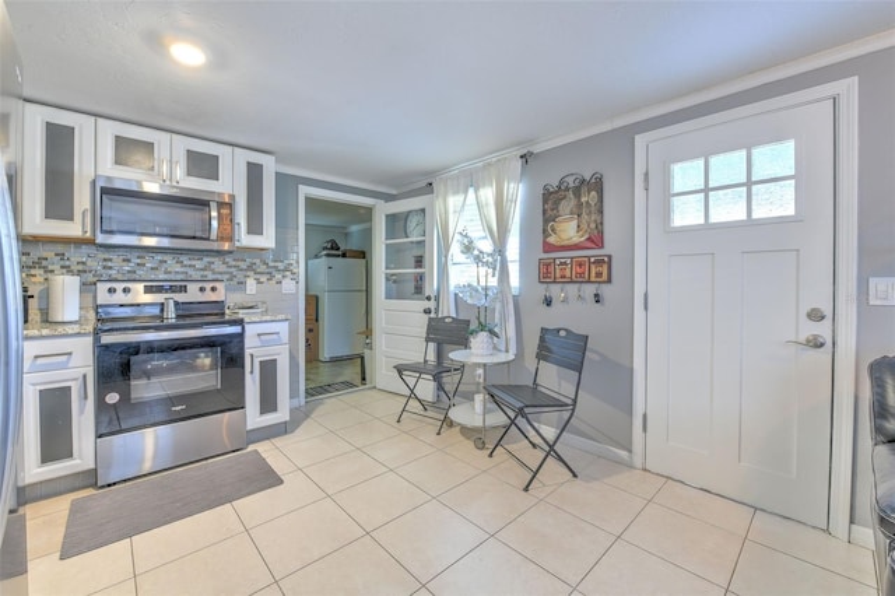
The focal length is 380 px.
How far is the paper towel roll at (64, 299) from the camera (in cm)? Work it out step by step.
Opposite edges: (64, 275), (64, 323)
Actual size ≈ 29.4 cm
Size in pixels = 323 - 275 = 48 px
Depth = focal length × actual size / size in pixels = 380 × 29.4 / 48 = 232.8 cm
